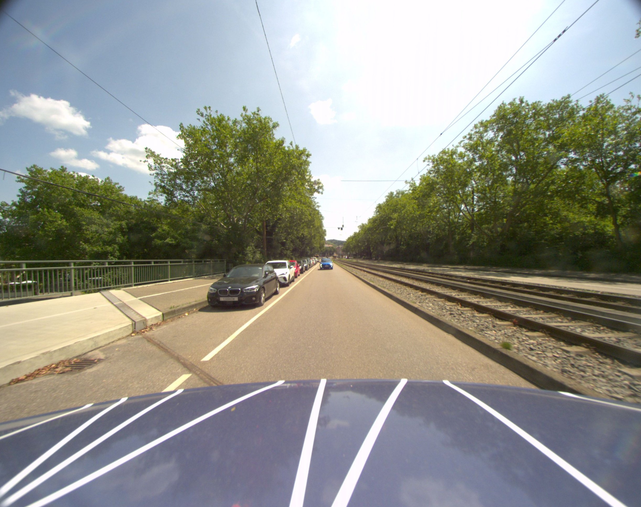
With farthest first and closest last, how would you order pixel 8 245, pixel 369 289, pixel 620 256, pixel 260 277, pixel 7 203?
pixel 7 203 > pixel 8 245 > pixel 620 256 > pixel 369 289 > pixel 260 277

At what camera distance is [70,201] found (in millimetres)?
40052

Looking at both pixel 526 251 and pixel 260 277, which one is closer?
pixel 260 277

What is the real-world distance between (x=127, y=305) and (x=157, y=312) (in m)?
1.79

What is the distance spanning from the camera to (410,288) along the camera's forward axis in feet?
34.4

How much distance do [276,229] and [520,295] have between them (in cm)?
3408

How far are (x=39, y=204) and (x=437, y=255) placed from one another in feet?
210

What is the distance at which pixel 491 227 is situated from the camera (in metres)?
35.4

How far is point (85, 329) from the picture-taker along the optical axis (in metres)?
5.21

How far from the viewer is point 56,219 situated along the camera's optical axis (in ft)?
107

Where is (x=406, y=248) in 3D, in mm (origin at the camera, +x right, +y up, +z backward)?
(22244, 1234, -61276)

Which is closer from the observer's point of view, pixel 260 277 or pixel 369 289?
pixel 260 277

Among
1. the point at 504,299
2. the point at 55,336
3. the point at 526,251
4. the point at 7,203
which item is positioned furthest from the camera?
the point at 7,203

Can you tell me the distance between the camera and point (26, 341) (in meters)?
4.40

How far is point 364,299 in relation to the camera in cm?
938

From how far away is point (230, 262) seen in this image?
23.5 metres

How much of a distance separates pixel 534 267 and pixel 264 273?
27096mm

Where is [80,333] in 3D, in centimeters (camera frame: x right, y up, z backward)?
(-494, -165, -494)

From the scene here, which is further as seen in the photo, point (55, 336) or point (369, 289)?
point (369, 289)

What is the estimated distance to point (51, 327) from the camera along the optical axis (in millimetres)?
5283

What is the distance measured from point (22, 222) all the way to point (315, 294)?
47.1 metres

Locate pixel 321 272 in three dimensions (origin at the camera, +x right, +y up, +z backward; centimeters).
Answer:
(14, -216, -2713)

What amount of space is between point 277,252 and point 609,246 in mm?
37091
